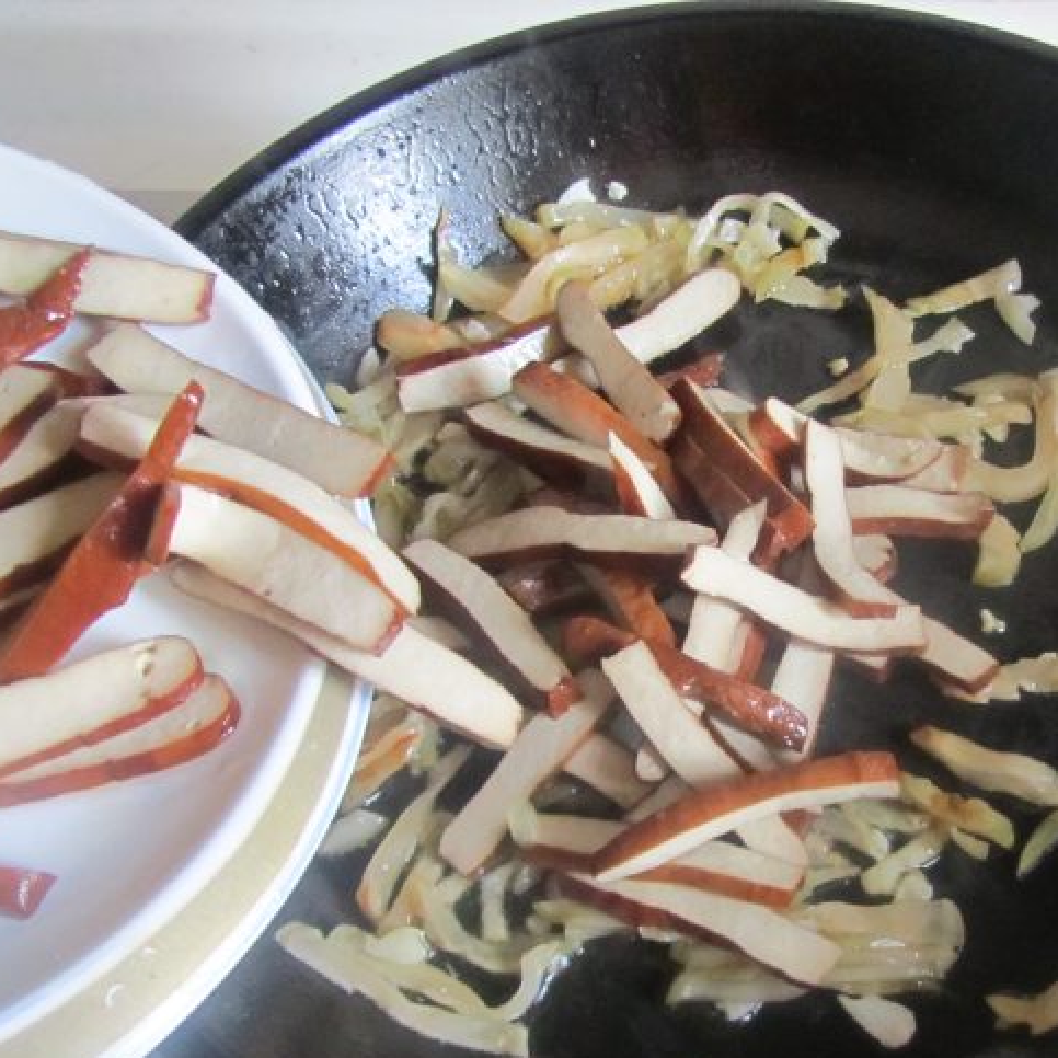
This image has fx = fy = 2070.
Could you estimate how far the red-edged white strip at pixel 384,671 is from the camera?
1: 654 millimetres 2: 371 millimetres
2: 371 millimetres
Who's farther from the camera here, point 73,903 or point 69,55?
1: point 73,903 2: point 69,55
2: point 69,55
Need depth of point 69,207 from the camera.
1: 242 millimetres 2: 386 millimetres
2: 386 millimetres
